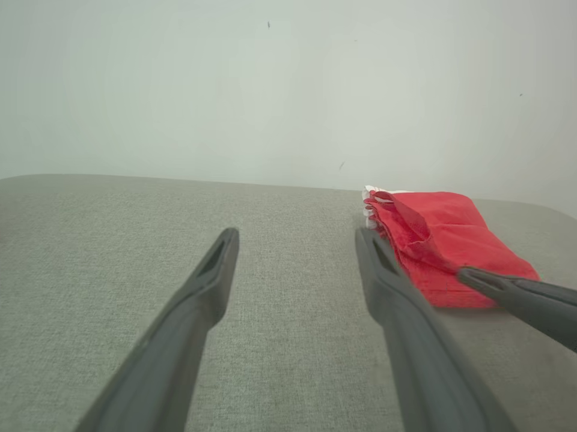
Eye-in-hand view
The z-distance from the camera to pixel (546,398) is 20.5 cm.
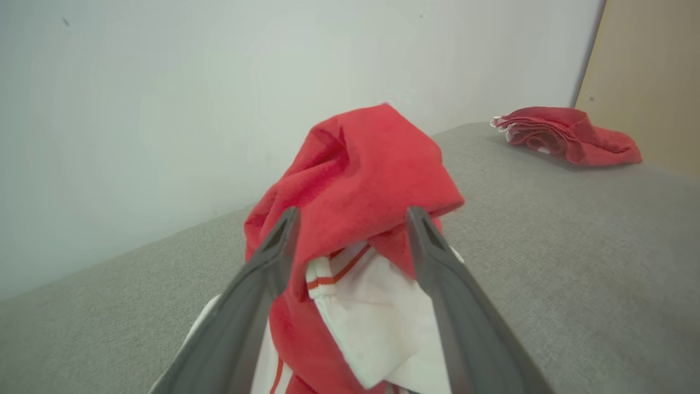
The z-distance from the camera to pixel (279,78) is 44.7 cm.
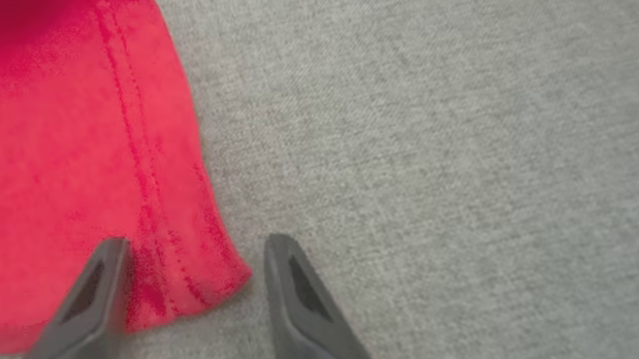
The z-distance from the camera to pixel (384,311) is 9.7 cm.
